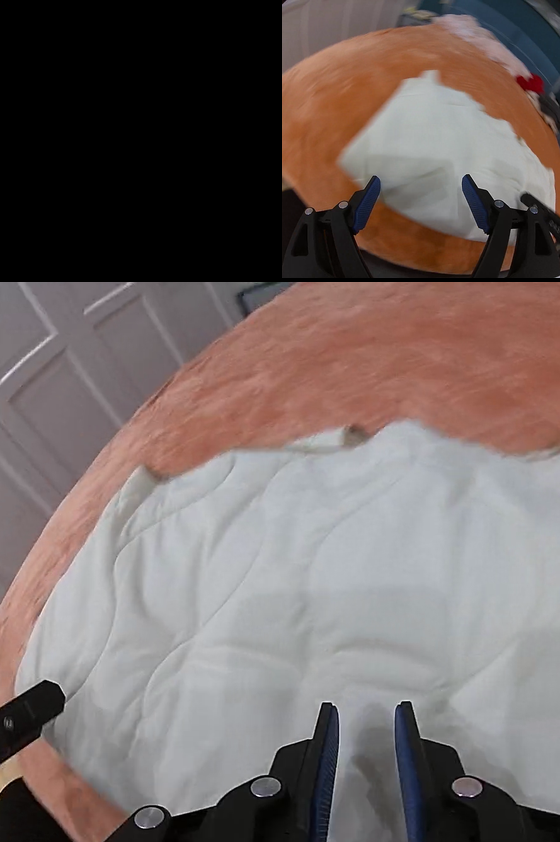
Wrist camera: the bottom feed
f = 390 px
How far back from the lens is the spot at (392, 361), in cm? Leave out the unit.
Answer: 41.5
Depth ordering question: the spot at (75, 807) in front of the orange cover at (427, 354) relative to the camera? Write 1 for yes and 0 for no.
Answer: 1
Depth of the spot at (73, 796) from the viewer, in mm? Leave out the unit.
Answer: 234
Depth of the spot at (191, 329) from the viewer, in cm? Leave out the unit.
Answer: 146.2
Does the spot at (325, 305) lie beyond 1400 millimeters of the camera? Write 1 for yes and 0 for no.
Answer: 0
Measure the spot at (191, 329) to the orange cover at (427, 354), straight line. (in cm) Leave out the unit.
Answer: 143.7
